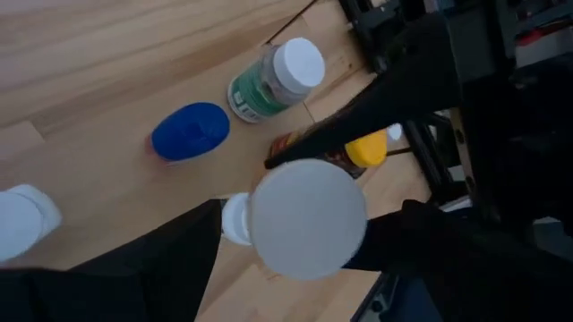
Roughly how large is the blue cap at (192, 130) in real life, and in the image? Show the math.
True size ≈ 6.2 cm
Edge pixels: (157, 152), (223, 112)
Apparent size = sqrt((223 - 157)^2 + (152 - 112)^2) = 77 px
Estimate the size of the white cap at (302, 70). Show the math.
True size ≈ 4.6 cm
Edge pixels: (283, 45), (314, 86)
Apparent size = sqrt((314 - 283)^2 + (86 - 45)^2) = 51 px
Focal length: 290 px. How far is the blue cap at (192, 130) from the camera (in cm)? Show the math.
Depth = focal length * true size / apparent size = 290 * 6.2 / 77 = 23.4 cm
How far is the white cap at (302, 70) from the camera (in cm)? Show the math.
Depth = focal length * true size / apparent size = 290 * 4.6 / 51 = 26.2 cm
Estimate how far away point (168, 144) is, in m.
0.224
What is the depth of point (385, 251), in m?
0.120
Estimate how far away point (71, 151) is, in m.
0.252
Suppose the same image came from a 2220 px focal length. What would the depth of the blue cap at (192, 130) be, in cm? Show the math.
Depth = focal length * true size / apparent size = 2220 * 6.2 / 77 = 178.8 cm
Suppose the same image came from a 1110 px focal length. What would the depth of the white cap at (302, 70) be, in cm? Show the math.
Depth = focal length * true size / apparent size = 1110 * 4.6 / 51 = 100.1 cm
